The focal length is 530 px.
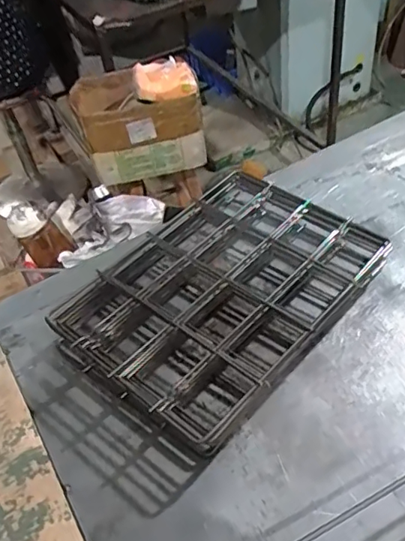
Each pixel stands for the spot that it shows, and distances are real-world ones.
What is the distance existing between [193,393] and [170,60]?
0.903 m

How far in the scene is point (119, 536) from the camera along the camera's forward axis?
0.444 metres

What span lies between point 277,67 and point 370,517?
7.077ft

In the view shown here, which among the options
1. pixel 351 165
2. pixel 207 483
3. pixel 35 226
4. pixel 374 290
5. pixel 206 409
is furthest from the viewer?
pixel 35 226

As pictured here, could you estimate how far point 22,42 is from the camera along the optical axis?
5.685ft

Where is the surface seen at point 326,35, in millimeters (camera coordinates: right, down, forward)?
(490, -920, 2150)

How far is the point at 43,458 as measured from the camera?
4.763 feet

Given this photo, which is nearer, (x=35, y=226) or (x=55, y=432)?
(x=55, y=432)

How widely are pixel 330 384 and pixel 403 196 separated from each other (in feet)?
1.037

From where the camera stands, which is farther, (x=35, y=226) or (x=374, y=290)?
(x=35, y=226)

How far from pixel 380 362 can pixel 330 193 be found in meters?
0.283

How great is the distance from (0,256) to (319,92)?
5.045ft

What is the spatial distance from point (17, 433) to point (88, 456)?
3.747 feet

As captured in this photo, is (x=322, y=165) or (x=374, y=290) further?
(x=322, y=165)

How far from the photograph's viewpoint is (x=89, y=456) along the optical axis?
50.4 centimetres

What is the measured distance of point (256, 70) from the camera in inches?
96.48

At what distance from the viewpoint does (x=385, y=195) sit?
718 millimetres

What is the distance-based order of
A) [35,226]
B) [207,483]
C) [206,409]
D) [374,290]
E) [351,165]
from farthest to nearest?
1. [35,226]
2. [351,165]
3. [374,290]
4. [206,409]
5. [207,483]

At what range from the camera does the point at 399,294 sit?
23.65 inches

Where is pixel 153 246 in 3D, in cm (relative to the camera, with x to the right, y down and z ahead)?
(-5.8, -2.8, 64.2)

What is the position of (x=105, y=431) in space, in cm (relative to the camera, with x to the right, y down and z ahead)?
(-9.5, 15.8, 51.8)

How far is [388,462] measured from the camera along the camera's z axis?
464 mm

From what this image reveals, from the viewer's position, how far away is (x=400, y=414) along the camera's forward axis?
497 mm
